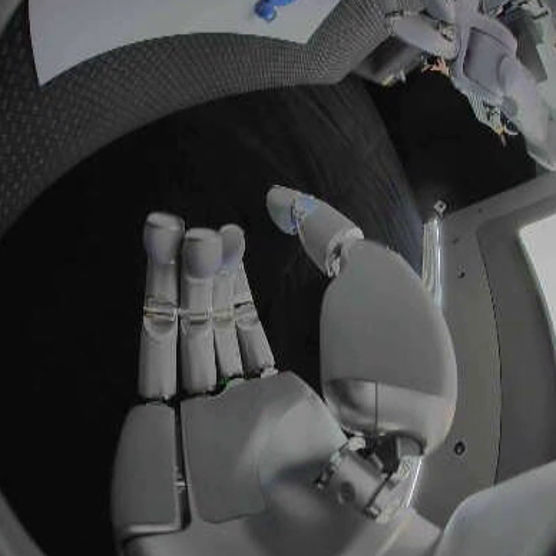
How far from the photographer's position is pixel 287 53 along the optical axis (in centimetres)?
26.5

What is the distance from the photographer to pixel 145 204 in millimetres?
216

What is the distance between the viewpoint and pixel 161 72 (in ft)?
0.468

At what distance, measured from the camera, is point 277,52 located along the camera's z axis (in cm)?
24.5

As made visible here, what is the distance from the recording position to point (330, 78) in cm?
50.3

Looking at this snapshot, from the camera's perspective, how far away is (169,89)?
175mm

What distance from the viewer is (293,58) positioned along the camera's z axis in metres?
0.290
